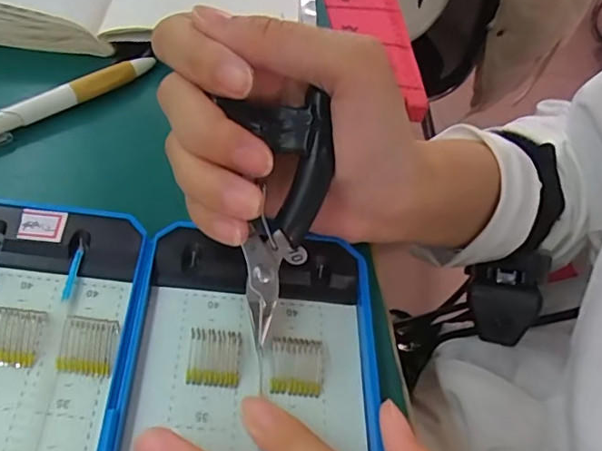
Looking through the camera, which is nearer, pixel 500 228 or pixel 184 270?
pixel 184 270

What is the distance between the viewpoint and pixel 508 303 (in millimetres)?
282

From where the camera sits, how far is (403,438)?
0.562 feet

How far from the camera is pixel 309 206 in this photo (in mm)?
188

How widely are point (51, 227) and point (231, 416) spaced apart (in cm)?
10.4

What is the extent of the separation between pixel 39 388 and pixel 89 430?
2.3 centimetres

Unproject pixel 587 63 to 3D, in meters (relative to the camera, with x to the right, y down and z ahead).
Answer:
(1.015, -0.585, 2.048)

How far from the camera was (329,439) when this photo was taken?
0.583 ft

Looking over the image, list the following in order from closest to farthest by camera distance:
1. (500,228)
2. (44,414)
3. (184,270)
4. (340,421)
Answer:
(44,414)
(340,421)
(184,270)
(500,228)

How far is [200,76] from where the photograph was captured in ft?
0.559

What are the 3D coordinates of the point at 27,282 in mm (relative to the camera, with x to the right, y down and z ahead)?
(-107, 22, 188)

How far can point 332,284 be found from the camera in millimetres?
213

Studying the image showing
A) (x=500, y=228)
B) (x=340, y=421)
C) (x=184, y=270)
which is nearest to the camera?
(x=340, y=421)

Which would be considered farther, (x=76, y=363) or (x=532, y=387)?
(x=532, y=387)

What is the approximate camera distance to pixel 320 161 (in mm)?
188

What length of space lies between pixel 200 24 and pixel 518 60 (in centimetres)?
83.7

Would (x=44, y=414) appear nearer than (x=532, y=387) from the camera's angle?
Yes

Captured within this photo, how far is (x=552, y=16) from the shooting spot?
2.771ft

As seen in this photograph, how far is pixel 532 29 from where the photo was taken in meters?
0.845

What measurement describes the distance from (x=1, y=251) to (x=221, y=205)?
9.7 cm

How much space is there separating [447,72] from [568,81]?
129.2cm

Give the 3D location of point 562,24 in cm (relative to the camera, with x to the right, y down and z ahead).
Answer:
(40.0, -31.5, 88.1)

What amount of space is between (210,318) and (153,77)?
161 mm
